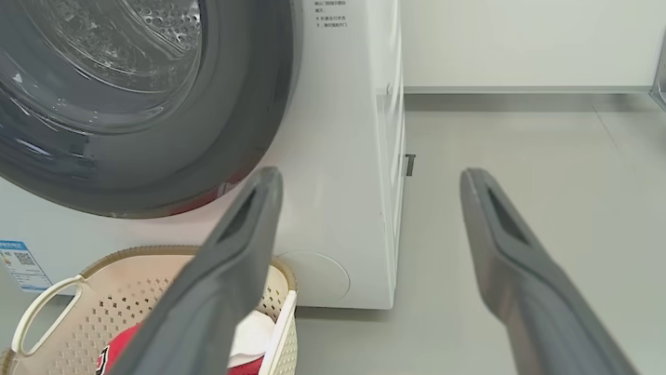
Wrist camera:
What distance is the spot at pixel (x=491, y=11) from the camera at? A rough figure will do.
Approximately 98 centimetres.
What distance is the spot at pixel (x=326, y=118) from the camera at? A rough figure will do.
Approximately 49 centimetres.
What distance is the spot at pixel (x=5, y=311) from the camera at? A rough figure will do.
Approximately 79 centimetres.
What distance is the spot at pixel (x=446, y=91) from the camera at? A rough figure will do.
Approximately 111 centimetres.
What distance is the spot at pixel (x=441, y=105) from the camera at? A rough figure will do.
Approximately 123 centimetres.
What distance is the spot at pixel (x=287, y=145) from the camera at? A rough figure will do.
Approximately 51 centimetres.
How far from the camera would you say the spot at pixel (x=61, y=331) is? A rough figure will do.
57 centimetres, roughly.
